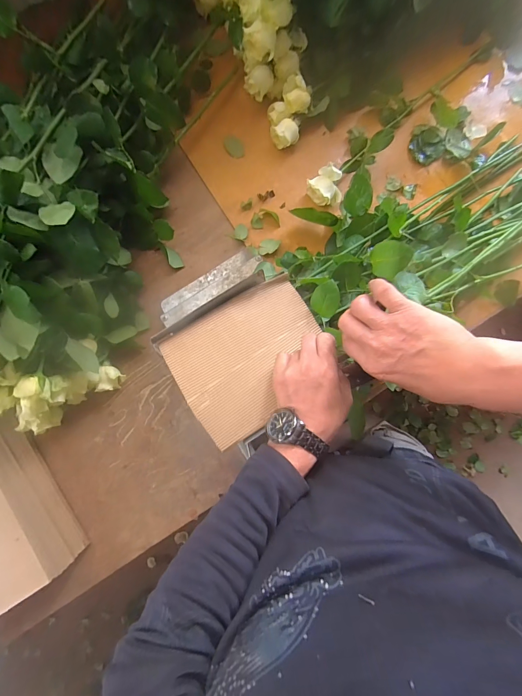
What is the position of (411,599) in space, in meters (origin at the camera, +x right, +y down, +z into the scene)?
(0.092, 0.154, 0.195)

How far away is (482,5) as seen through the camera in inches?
22.23

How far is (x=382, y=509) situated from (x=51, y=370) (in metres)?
0.519

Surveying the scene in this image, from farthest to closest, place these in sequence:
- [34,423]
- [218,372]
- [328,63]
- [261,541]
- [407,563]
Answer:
[328,63]
[34,423]
[218,372]
[261,541]
[407,563]

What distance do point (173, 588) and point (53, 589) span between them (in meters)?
0.451

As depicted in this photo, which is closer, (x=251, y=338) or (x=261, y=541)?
(x=261, y=541)

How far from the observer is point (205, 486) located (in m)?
0.579

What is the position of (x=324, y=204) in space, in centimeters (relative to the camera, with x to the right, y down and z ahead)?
(12.1, -27.1, 60.0)

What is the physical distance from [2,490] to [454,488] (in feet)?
2.165

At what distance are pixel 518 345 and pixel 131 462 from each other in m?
0.590

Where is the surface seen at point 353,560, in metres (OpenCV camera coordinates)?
(0.072, 0.166, 0.248)

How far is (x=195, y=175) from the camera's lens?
2.041 ft

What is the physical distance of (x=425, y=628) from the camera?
6.98 inches

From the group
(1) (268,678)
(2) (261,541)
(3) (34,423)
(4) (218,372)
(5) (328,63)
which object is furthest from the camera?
(5) (328,63)

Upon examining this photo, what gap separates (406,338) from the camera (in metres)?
0.299

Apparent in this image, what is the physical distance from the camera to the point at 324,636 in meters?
0.199

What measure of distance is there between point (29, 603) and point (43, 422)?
32.3 centimetres

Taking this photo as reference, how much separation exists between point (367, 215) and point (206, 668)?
23.63 inches

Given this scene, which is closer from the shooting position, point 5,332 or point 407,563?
point 407,563

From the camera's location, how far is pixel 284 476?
1.083 ft

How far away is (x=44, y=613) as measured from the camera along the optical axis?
0.567m

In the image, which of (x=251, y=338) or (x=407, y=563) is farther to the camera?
(x=251, y=338)

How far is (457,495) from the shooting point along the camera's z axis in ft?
1.162
